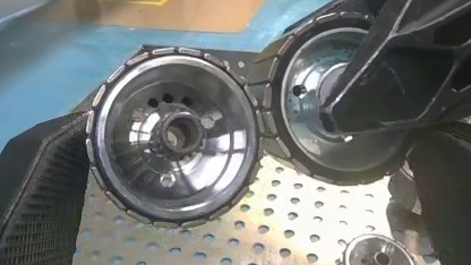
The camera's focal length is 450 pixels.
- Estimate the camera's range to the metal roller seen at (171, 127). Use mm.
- 93 millimetres
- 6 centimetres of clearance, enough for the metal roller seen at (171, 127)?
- yep
